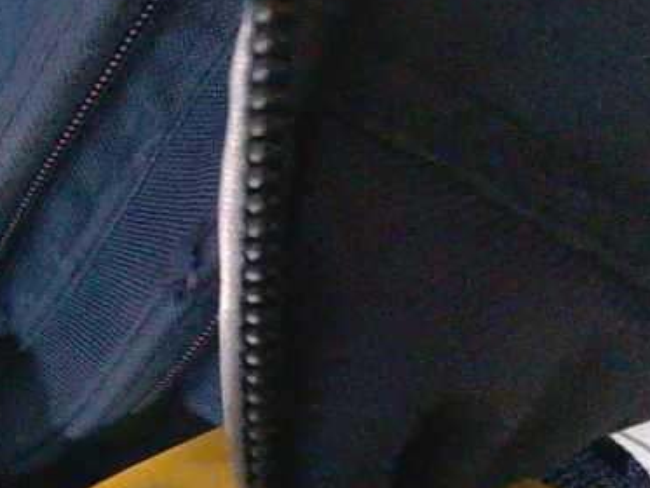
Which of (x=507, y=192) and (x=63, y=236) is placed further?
(x=63, y=236)

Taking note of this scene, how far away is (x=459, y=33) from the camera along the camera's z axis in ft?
0.22

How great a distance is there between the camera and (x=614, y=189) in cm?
7.2

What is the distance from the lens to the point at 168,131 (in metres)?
0.12

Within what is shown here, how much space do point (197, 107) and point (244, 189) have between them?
0.06m

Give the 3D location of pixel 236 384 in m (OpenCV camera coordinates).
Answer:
(-0.008, 0.013, 0.064)

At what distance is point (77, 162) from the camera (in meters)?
0.13

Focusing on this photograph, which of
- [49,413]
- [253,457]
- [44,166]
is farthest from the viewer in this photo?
[49,413]

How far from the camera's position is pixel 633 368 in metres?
0.08

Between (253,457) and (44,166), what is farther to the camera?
(44,166)

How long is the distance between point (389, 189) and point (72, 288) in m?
0.09

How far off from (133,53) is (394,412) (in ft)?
0.26

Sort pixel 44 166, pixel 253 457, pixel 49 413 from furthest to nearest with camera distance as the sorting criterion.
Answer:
pixel 49 413 > pixel 44 166 > pixel 253 457

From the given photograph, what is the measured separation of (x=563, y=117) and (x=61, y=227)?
4.04 inches

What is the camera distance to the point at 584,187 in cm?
7.1

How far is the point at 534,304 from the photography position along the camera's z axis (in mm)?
71

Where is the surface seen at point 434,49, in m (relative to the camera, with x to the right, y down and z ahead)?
(0.011, -0.019, 0.066)

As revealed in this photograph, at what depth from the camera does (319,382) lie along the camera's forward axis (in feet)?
0.22

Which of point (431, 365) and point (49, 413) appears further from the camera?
point (49, 413)

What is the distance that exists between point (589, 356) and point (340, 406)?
28mm

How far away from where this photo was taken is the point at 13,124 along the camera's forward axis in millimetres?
128

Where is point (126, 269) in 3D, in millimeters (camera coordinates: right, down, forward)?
(-38, 5, 128)
